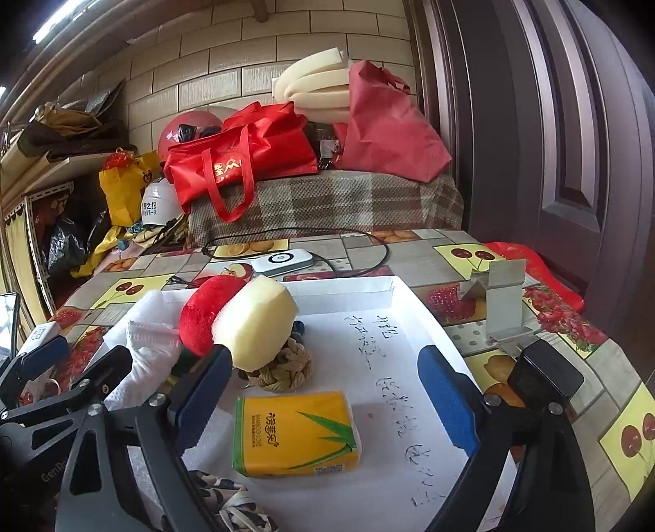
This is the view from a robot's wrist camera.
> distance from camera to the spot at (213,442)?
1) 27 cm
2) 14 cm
2
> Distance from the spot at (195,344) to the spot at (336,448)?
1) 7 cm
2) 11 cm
2
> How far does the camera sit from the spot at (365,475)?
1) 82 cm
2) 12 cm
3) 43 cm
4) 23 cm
2
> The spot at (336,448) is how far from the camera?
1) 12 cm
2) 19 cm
1
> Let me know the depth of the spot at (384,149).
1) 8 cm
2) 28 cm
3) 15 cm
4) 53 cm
4
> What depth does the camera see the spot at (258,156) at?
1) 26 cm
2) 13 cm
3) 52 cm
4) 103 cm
3
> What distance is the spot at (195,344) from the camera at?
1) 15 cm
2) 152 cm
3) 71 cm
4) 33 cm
1
